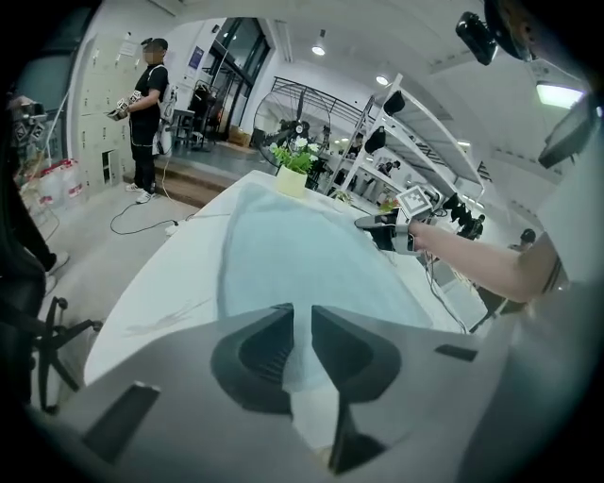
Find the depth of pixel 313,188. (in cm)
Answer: The camera is 273.3 cm from pixel 313,188.
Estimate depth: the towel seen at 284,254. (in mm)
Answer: It's 185 mm away.
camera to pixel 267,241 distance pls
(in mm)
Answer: 195 mm or so.
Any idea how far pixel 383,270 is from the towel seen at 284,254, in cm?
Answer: Looks like 19.8 cm.
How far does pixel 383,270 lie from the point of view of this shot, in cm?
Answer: I'd say 25.1 cm.
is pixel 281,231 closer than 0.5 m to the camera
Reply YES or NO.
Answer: YES
